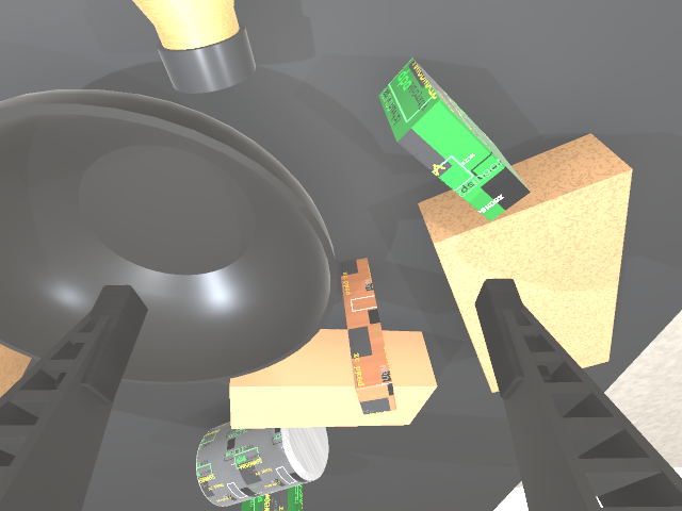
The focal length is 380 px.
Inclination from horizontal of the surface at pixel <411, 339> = 90 deg
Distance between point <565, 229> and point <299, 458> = 27.7 cm
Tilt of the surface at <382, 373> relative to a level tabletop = 90 deg
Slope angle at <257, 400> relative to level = 0 deg
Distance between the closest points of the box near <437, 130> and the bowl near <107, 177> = 4.1 cm
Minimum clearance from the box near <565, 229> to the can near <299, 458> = 16.6 cm
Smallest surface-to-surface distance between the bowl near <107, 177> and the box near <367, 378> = 1.7 cm
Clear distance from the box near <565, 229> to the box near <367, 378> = 4.3 cm
